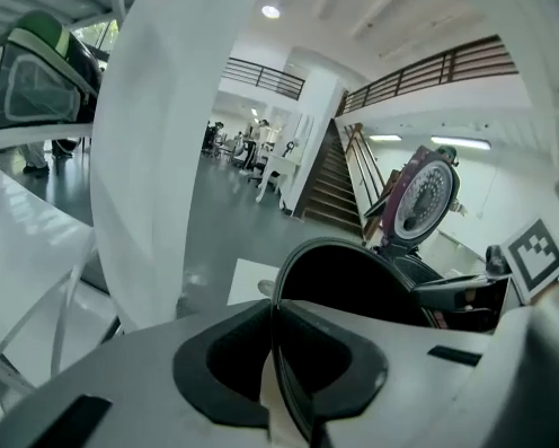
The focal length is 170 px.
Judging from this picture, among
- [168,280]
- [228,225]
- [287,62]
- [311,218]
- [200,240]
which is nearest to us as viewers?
[168,280]

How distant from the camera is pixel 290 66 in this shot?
419.0 cm

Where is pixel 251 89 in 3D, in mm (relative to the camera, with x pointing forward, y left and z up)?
(4401, 828, 4211)

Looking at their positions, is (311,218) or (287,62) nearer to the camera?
(311,218)

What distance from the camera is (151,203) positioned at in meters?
0.353

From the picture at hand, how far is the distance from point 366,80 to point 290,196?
5421mm

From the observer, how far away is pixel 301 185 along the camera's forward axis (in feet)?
7.703

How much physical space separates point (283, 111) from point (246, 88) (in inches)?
54.90

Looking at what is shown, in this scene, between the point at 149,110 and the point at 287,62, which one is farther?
the point at 287,62

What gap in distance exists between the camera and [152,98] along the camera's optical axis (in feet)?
0.777

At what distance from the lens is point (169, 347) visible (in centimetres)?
5.3

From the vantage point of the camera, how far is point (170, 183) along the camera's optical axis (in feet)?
1.331

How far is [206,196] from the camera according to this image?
87.74 inches

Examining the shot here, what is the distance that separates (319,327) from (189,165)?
54.6 cm

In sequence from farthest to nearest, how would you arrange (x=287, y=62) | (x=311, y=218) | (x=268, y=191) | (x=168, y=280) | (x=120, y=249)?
(x=287, y=62) → (x=268, y=191) → (x=311, y=218) → (x=168, y=280) → (x=120, y=249)

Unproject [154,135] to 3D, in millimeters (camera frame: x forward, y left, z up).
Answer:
(281, 263, 186)

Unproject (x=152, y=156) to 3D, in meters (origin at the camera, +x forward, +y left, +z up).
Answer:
(0.299, 0.276, 0.147)

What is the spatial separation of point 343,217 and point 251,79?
4954 millimetres

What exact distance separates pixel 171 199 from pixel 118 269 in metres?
0.250

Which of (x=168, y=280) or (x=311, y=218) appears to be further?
(x=311, y=218)

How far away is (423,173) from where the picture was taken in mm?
328

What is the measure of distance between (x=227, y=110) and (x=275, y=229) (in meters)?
4.771

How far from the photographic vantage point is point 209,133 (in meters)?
4.599
